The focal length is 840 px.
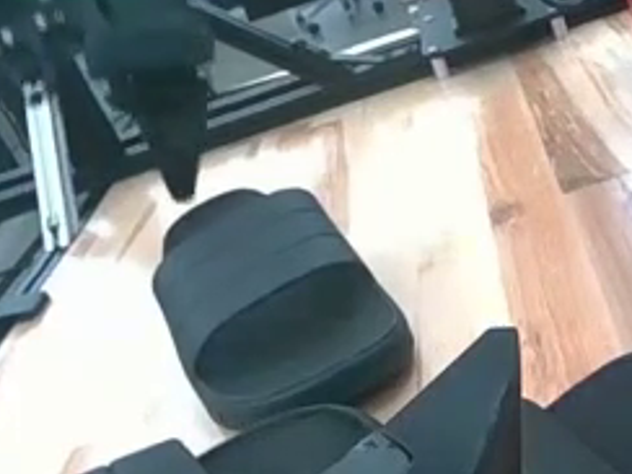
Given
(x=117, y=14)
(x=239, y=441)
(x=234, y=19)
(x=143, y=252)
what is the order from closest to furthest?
(x=239, y=441), (x=117, y=14), (x=143, y=252), (x=234, y=19)

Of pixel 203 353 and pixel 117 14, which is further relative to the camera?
pixel 117 14

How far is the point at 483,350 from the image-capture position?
9.5 centimetres

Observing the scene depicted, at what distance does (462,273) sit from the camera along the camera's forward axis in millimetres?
435

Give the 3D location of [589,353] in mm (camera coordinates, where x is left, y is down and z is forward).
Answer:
(-113, 49, 337)

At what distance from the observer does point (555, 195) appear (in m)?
0.46

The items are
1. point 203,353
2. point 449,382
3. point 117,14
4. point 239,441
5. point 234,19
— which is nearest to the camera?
point 449,382

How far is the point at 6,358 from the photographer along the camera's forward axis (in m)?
0.57

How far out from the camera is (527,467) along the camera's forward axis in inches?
9.19

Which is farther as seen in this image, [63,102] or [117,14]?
[63,102]

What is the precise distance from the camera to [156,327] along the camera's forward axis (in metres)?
0.53

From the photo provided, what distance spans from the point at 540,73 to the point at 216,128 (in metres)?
0.30

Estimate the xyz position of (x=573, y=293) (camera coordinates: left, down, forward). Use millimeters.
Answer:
(-119, 27, 377)

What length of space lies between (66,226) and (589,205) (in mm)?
445

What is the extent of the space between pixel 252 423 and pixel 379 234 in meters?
0.16

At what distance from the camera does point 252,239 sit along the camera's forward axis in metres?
0.43

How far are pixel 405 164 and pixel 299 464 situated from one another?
12.18 inches

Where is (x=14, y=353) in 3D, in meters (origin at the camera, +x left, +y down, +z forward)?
(0.178, 0.071, 0.574)

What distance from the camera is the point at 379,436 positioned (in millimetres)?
75

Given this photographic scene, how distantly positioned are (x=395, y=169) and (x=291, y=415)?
0.28 meters

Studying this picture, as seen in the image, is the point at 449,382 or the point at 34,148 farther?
the point at 34,148

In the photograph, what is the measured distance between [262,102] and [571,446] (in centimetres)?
58.4

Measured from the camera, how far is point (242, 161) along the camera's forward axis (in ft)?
2.38
